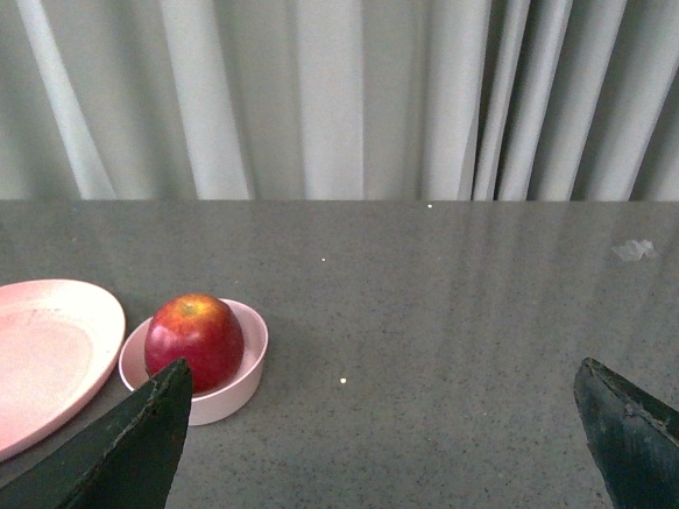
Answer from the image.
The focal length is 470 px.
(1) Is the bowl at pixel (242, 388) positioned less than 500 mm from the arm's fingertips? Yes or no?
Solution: Yes
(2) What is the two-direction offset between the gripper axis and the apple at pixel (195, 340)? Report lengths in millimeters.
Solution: 123 mm to the left, 155 mm down
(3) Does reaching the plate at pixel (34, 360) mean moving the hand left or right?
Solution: Left
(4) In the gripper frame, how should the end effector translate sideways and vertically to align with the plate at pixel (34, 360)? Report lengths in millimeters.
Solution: 298 mm to the left, 219 mm down
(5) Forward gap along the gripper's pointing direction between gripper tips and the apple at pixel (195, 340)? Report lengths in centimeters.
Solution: Roughly 20.1 cm
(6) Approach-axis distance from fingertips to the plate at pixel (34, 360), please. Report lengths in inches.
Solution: Roughly 9.8 in
